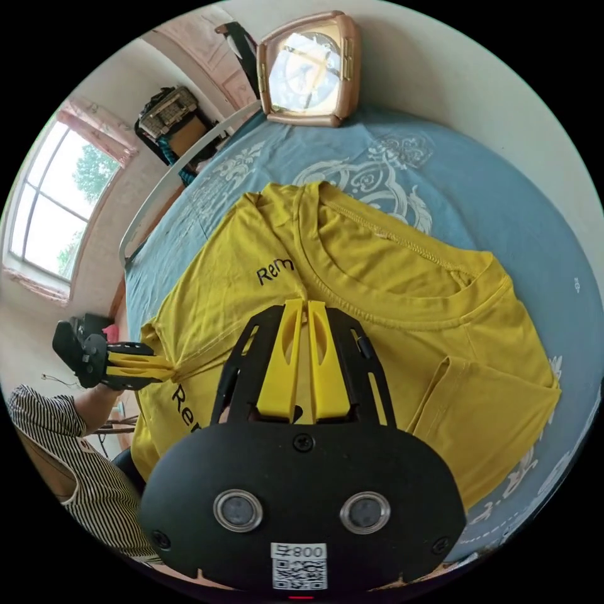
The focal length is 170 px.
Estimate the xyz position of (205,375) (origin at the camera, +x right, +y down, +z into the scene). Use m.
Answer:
(-0.150, 0.105, 0.230)

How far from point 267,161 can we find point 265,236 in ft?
0.857

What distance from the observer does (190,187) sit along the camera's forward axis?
47.1 cm

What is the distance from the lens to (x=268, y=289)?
8.55 inches

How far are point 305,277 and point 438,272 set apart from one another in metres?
0.151

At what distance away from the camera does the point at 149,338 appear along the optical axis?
11.64 inches

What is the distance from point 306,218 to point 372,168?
147mm

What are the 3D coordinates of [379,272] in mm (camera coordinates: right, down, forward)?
(82, -38, 181)

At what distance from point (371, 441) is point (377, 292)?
6.08 inches

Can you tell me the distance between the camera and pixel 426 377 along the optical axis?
136mm

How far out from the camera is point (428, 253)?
162 millimetres

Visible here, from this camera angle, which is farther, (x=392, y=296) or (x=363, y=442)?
(x=392, y=296)

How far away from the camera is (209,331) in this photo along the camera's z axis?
0.239 meters

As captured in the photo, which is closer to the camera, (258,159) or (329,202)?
(329,202)

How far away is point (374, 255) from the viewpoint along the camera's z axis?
0.186 metres

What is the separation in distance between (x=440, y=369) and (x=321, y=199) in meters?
0.255

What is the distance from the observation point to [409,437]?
0.043 m

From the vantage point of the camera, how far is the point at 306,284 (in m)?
0.204

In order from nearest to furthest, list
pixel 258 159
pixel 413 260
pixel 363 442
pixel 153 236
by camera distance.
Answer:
pixel 363 442 < pixel 413 260 < pixel 258 159 < pixel 153 236

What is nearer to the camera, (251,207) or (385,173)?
(385,173)

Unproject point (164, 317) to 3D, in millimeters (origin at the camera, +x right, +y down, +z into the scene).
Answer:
(-283, 22, 288)

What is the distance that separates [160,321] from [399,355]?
41.5 centimetres

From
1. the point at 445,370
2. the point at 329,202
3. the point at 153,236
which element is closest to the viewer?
the point at 445,370
